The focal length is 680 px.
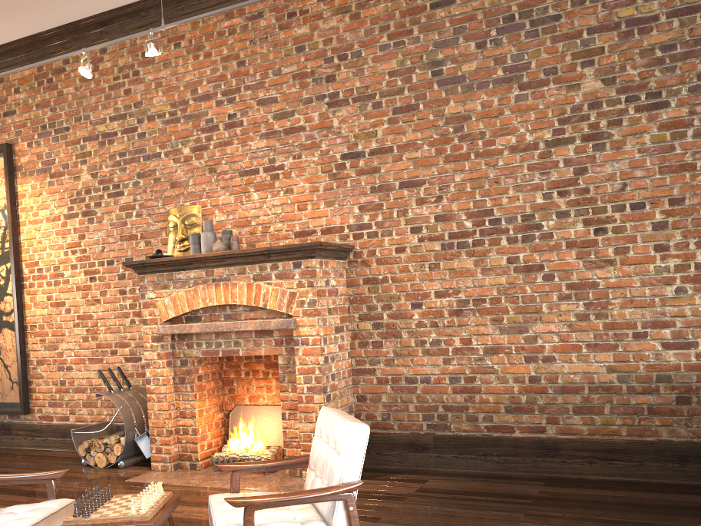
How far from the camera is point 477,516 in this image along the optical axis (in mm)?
4237

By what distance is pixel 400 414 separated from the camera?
561 centimetres

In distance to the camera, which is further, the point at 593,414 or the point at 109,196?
the point at 109,196

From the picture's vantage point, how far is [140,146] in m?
6.87

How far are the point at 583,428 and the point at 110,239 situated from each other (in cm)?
488

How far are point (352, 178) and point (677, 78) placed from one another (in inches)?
100

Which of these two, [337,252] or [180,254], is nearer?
[337,252]

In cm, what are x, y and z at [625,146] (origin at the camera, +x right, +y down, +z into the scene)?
(197, -83, 495)

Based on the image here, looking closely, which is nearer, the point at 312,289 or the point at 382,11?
the point at 312,289

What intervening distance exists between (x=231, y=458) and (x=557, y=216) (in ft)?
11.0

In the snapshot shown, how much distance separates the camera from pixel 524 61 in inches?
208

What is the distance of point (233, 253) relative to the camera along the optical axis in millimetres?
5591

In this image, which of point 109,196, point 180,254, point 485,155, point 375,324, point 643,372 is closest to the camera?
point 643,372

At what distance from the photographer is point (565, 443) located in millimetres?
5029

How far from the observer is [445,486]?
497 cm

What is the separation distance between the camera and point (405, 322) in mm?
5615

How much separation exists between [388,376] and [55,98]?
4704 mm

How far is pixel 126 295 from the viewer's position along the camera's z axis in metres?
6.91

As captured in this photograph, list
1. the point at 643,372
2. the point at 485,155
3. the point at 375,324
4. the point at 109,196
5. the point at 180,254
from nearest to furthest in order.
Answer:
the point at 643,372 → the point at 485,155 → the point at 375,324 → the point at 180,254 → the point at 109,196

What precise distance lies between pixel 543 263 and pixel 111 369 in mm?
4464

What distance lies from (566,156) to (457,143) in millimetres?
844

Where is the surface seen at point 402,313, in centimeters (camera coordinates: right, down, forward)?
(43, 42, 563)

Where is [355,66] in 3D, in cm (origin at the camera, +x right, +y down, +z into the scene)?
(5, -165, 588)
